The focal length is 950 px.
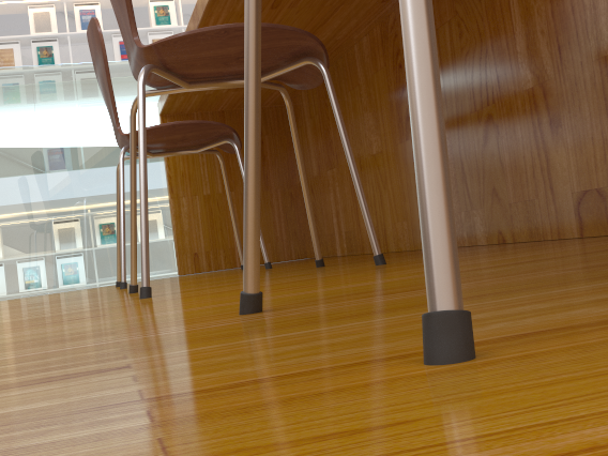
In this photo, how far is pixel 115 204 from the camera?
10.8 feet

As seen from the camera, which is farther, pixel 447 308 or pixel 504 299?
pixel 504 299

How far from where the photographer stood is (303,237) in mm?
3385

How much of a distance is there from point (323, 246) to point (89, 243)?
800 mm

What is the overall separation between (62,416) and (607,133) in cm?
117

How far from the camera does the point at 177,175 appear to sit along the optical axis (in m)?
3.30

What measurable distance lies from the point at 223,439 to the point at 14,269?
3.10 meters

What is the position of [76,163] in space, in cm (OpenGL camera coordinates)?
(-77, 22, -327)

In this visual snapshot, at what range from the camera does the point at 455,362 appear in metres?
0.31

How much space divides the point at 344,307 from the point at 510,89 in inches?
43.3

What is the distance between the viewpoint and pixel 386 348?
1.22ft

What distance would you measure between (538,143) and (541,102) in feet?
0.23

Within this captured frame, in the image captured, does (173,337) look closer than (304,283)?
Yes

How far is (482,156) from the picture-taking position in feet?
5.88

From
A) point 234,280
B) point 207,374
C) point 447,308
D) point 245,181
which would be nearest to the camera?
point 447,308

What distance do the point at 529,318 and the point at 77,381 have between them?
194mm

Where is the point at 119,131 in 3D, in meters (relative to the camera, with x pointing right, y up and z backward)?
(-0.47, 0.25, -2.47)

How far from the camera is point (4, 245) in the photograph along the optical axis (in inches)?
125

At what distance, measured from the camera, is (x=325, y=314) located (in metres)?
0.60

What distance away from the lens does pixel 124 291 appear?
203 cm

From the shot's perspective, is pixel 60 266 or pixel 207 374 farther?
pixel 60 266

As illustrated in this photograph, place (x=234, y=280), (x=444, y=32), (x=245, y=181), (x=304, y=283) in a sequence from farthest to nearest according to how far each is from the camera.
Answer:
1. (x=444, y=32)
2. (x=234, y=280)
3. (x=304, y=283)
4. (x=245, y=181)

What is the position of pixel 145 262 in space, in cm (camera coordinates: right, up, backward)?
(-23, -5, -140)
